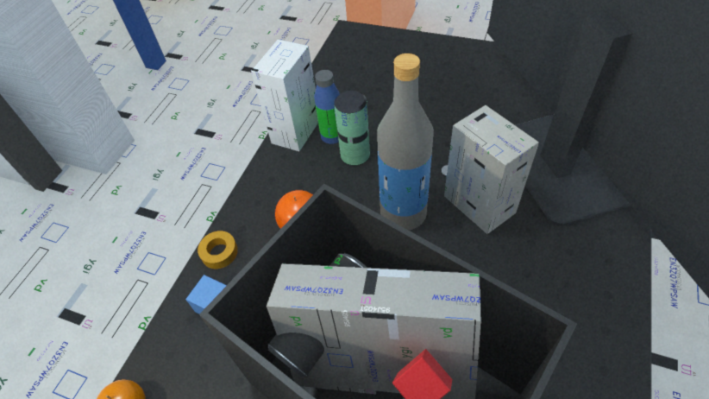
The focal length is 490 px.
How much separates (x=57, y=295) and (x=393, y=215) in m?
1.249

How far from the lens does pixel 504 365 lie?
60.4cm

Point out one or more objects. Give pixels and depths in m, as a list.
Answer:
- box [380, 325]: 0.485 m
- bottle [404, 149]: 0.646 m
- block [423, 382]: 0.461 m

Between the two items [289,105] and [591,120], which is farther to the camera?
[289,105]

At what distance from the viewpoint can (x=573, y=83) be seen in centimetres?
71.4

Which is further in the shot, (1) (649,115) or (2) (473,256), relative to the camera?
(2) (473,256)

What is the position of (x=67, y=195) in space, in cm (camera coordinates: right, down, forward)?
(-102.7, -1.4, 174.7)

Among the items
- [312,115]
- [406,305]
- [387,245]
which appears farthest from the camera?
[312,115]

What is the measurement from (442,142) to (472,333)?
0.495 metres

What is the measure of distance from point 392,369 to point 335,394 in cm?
14.8

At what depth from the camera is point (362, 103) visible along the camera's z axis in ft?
2.580

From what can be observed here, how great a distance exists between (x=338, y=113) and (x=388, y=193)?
16.2cm

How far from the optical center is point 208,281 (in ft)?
2.338

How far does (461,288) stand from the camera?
48.4cm

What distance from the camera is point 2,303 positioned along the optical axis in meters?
1.499

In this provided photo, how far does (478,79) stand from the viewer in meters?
1.004

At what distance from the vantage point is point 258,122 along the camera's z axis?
191.1cm

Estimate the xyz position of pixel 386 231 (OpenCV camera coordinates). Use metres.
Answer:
(0.036, 0.036, 0.552)
